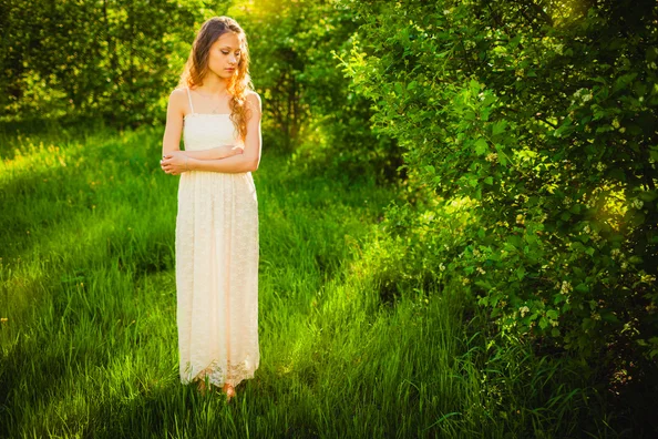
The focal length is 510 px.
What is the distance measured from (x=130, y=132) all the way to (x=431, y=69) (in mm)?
7717

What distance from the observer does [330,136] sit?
7.36m

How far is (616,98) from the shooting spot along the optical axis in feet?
6.59

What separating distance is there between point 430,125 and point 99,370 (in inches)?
94.0

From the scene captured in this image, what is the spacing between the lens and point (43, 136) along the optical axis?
872 centimetres

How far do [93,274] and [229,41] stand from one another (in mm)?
2493

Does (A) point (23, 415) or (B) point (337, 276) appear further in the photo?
(B) point (337, 276)

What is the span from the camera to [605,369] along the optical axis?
2.79 m

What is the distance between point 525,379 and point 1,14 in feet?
33.2

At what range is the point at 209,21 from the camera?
288 centimetres

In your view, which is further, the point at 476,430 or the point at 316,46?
the point at 316,46

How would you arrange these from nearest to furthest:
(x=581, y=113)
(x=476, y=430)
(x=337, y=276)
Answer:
(x=581, y=113) < (x=476, y=430) < (x=337, y=276)

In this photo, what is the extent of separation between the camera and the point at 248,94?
299cm

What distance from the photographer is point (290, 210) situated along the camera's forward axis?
18.9 feet

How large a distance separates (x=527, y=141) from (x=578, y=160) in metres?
0.36

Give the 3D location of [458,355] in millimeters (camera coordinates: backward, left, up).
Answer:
(-3281, -827, -870)

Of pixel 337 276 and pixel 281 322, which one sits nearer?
pixel 281 322

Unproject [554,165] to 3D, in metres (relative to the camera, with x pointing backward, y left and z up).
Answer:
(-2.53, -1.11, 0.27)

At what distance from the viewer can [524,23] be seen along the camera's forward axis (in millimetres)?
2654

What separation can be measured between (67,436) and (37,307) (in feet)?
5.29

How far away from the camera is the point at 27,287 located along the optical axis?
13.4ft

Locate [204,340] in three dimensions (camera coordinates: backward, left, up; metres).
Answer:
(-2.96, 0.72, -0.70)

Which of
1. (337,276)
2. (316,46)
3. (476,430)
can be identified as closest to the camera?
(476,430)
